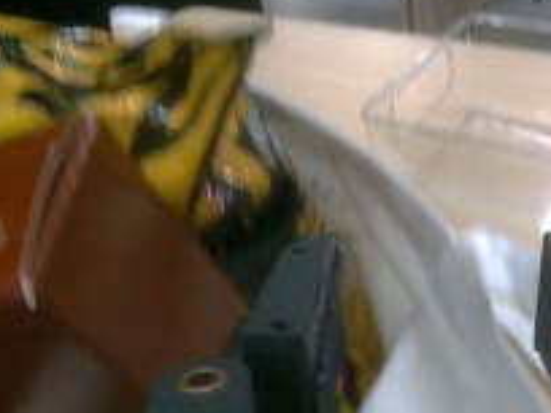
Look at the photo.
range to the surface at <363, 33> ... 62.0 centimeters
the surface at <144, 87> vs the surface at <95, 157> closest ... The surface at <95, 157>
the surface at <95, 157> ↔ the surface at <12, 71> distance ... 8.8 centimeters
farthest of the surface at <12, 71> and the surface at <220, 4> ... The surface at <220, 4>
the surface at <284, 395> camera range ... 7.2 centimeters
